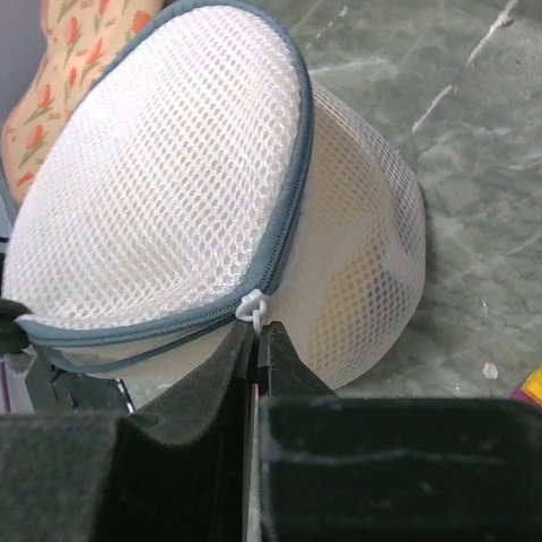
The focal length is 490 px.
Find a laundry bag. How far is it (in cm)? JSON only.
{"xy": [224, 208], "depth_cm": 15.9}
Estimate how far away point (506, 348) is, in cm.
22.3
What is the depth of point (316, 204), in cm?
16.5
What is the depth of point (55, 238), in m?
0.201
